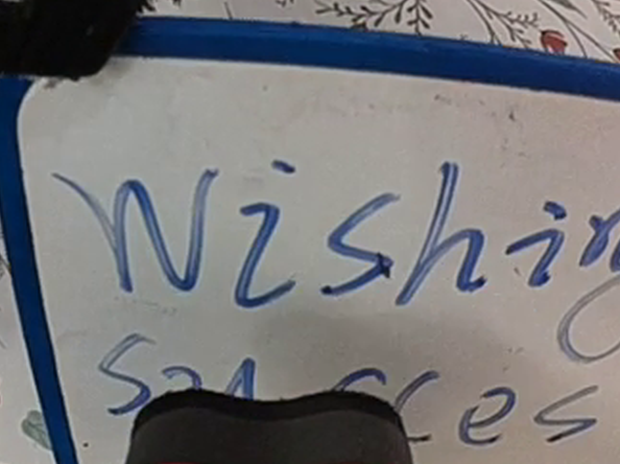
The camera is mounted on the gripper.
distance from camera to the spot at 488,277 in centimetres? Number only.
12.2
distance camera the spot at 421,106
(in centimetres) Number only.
10.2
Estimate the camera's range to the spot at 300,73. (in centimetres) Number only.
9.9
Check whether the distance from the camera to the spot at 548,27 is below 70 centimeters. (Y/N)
Y.
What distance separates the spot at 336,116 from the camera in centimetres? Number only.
10.3
